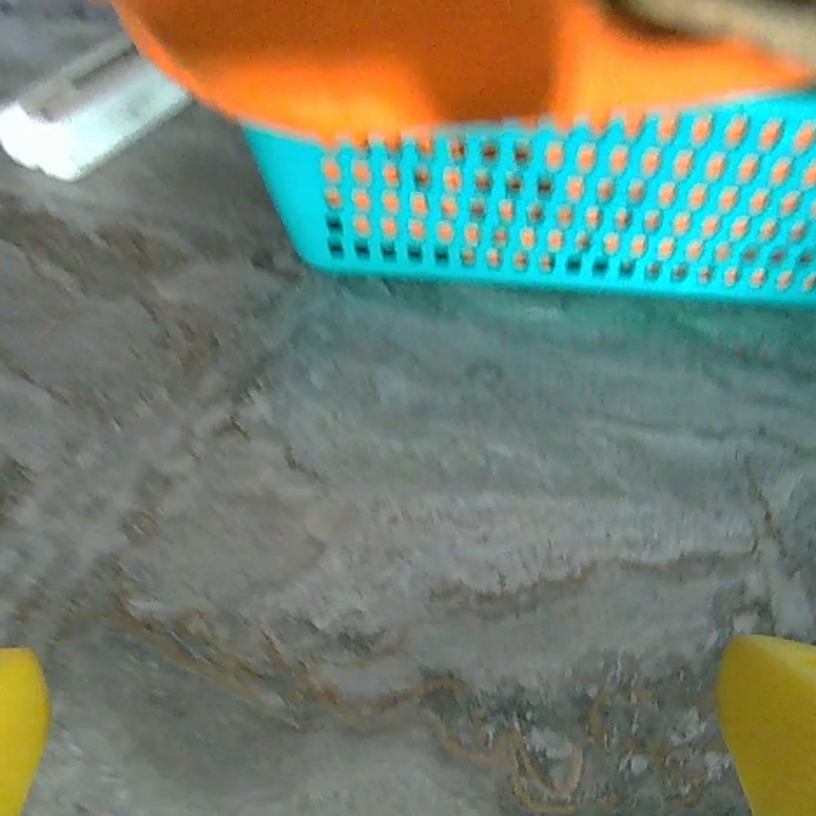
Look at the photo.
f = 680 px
### how much further forward from the gripper tips to the brown-orange cloth near [328, 70]
Report lengths in inches. A rough figure will do. Leave out the unit.
5

### Which way and how far, horizontally and vertically, to line the fingers up with the brown-orange cloth near [328, 70]? Report lengths in inches. A rough figure will do. Leave out the unit. Use signs: + is right and down.
[0, -3]

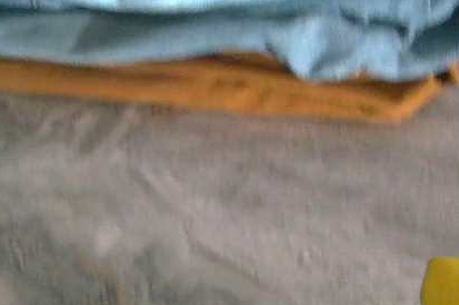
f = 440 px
### how much further forward from the gripper tips to the orange garment near [252, 84]
Report lengths in inches. A rough figure will do. Leave out the unit.
5

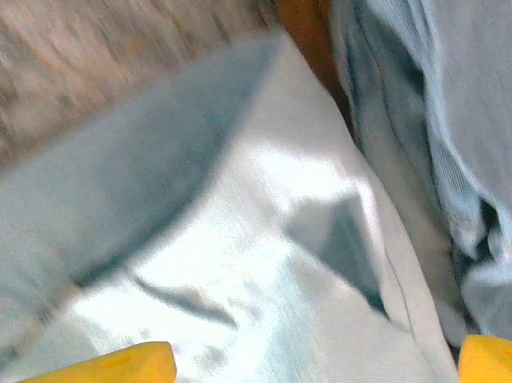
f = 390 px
### how much further forward from the gripper tips to the cloth near [484, 75]
Report lengths in inches. A rough figure will do. Leave out the unit.
4

